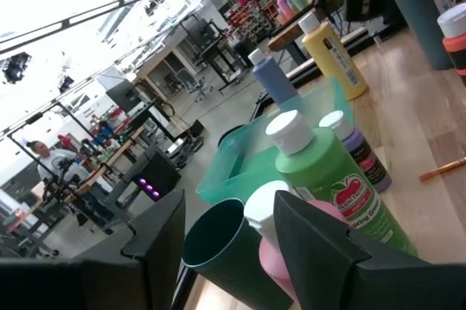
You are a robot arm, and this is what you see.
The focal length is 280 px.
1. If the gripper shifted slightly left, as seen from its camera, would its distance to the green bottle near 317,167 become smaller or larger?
larger
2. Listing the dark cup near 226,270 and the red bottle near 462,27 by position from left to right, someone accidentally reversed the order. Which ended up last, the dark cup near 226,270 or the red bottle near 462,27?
the dark cup
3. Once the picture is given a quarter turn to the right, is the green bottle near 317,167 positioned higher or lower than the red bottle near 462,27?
higher
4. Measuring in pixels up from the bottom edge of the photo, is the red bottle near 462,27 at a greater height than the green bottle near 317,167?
yes
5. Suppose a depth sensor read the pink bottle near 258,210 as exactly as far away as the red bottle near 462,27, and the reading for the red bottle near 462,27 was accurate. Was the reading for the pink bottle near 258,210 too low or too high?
too high
